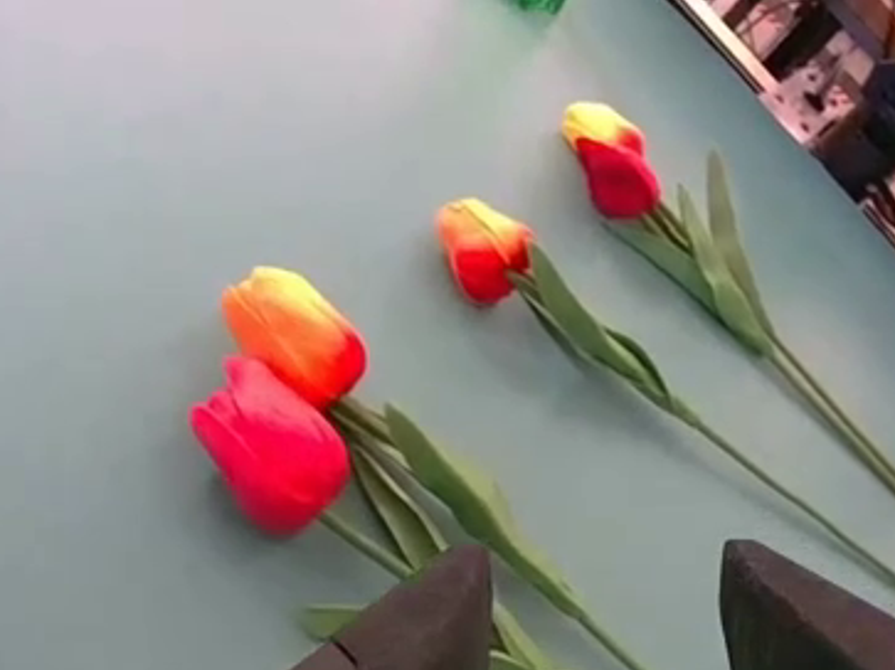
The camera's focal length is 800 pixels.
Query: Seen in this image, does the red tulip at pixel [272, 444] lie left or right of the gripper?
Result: left
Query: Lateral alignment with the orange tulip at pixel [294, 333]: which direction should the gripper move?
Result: left
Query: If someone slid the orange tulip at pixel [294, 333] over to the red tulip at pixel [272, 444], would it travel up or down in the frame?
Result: down
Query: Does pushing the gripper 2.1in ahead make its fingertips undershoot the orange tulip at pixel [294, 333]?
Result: Yes.
